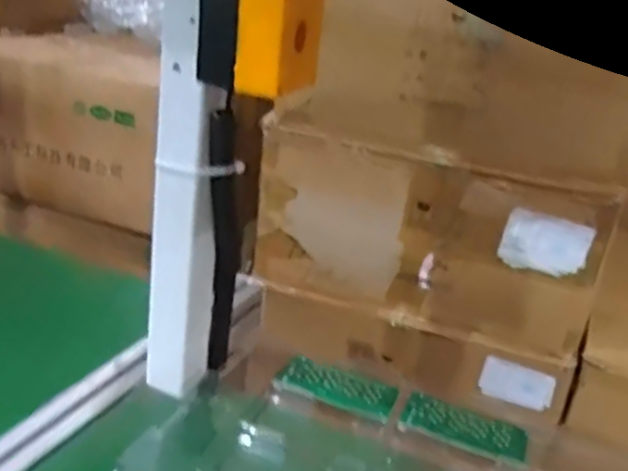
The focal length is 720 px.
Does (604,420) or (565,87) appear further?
(604,420)

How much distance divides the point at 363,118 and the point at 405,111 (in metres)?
0.059

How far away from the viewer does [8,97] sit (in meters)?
1.133

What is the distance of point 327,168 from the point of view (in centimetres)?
105.1

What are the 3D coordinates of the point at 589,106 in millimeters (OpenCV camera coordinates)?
(348, -162, 923)

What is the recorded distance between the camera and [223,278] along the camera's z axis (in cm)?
62.4

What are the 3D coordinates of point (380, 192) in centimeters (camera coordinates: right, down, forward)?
(9.6, -6.3, 104.7)

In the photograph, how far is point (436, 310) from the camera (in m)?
1.088

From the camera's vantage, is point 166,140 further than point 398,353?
No

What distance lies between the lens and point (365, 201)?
3.470ft

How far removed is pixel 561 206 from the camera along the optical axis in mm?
963

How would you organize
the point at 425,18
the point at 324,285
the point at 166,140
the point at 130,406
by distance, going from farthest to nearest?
the point at 324,285 > the point at 425,18 > the point at 130,406 > the point at 166,140

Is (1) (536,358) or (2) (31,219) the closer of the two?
(1) (536,358)

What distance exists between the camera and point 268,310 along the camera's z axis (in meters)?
1.131

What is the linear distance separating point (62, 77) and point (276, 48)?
767mm

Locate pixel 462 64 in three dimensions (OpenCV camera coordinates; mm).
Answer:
(190, -218, 928)

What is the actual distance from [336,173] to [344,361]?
306 millimetres

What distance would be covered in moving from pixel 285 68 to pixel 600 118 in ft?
1.921

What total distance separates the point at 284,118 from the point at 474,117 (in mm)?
270

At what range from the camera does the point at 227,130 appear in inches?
21.69

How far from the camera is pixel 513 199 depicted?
3.209ft

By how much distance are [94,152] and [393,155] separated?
528 mm

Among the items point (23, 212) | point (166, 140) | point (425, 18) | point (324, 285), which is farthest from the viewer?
point (23, 212)
